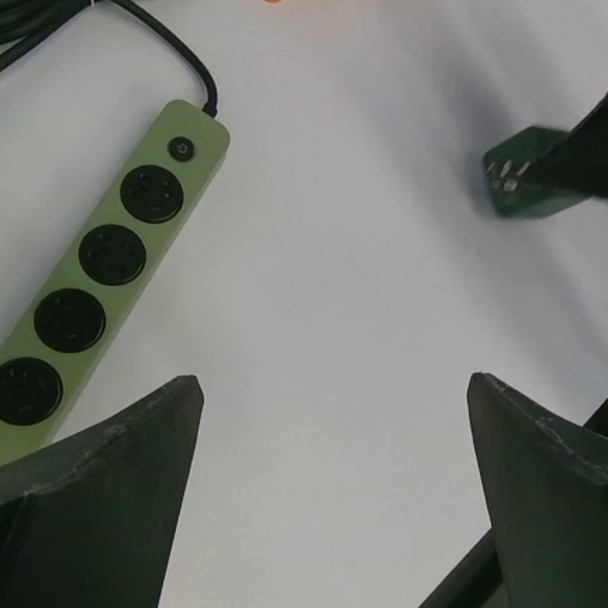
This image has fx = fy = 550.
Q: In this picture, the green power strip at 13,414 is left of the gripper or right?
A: left
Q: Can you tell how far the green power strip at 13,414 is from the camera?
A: 297 mm
